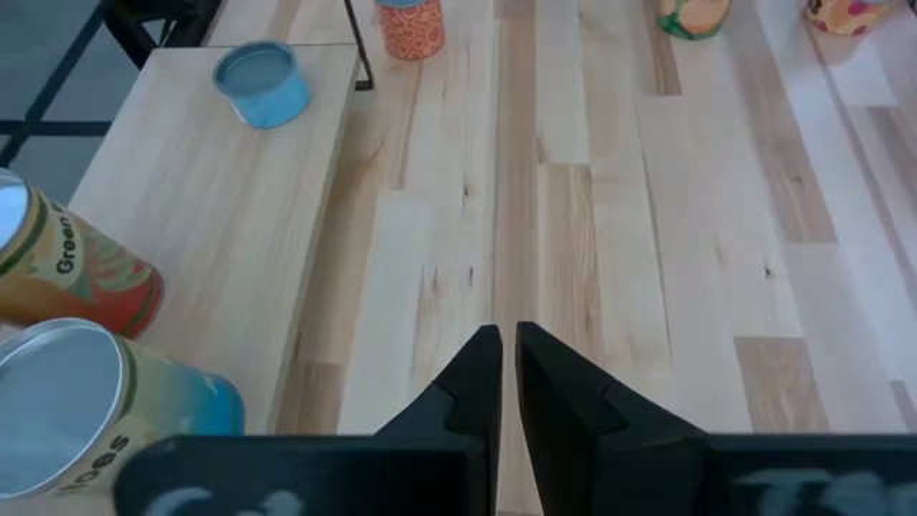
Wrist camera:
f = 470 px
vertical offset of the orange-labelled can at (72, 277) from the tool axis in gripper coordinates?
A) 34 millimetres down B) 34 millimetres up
A
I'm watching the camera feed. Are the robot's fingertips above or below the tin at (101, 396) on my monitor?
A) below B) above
B
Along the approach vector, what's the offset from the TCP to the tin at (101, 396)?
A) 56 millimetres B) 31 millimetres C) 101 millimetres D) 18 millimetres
A
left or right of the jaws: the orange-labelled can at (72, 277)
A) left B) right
A
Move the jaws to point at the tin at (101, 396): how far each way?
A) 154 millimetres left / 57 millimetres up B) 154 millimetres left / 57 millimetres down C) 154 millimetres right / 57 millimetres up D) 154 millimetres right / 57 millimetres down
B
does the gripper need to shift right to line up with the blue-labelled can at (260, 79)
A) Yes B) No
B
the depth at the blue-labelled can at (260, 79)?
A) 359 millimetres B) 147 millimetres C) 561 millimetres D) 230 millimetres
A
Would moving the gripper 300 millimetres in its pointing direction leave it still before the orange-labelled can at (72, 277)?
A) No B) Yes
A
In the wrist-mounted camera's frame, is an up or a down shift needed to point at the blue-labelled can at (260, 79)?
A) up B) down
A
